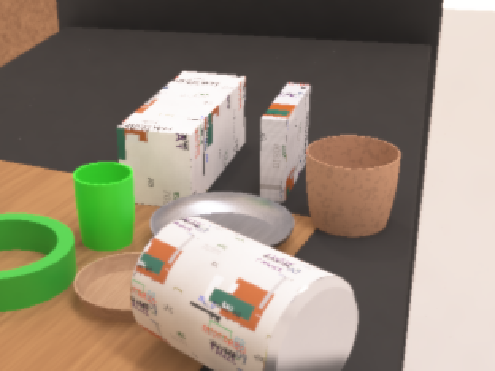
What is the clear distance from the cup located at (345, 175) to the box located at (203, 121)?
0.086 metres
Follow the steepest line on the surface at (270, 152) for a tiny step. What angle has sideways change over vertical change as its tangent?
0 degrees
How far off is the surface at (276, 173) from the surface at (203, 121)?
0.070 metres
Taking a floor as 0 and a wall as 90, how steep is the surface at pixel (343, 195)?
86 degrees
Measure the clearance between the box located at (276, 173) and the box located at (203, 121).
0.044 metres
